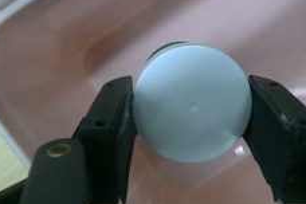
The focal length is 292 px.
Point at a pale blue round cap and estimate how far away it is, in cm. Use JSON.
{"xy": [193, 102], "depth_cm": 9.4}
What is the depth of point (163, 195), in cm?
24.3
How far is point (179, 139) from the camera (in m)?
0.096
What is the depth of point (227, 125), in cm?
9.6
